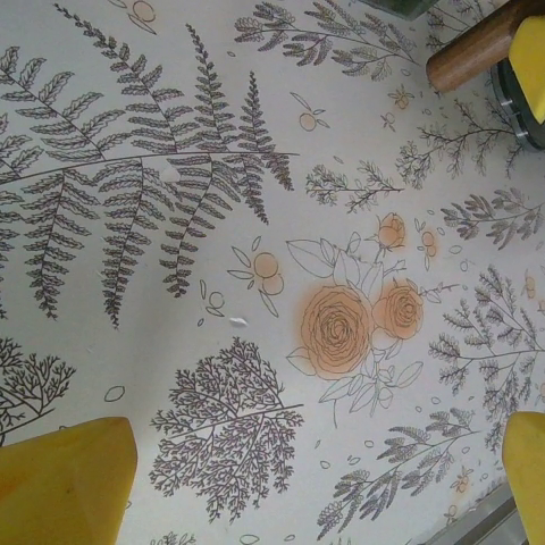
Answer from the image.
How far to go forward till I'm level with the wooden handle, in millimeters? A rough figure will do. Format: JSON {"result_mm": 150}
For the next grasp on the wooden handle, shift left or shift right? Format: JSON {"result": "right"}
